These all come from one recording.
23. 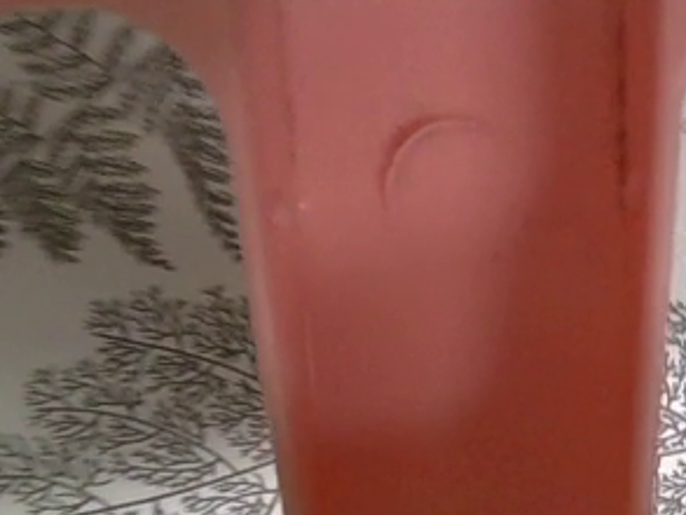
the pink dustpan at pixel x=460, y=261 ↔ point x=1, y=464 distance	12.4 centimetres
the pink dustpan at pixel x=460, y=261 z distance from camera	5.7 centimetres
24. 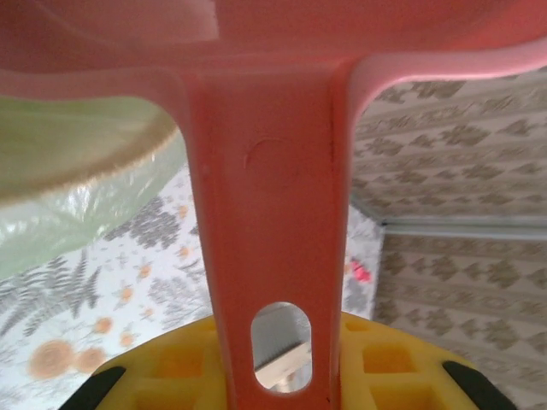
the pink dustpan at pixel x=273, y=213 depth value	5.8 centimetres
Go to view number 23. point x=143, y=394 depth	15.4 centimetres
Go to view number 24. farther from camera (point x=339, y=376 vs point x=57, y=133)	point x=57, y=133
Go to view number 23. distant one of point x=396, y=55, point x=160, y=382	point x=160, y=382
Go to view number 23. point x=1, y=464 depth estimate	15.8 centimetres
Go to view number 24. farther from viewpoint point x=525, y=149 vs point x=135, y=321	point x=525, y=149
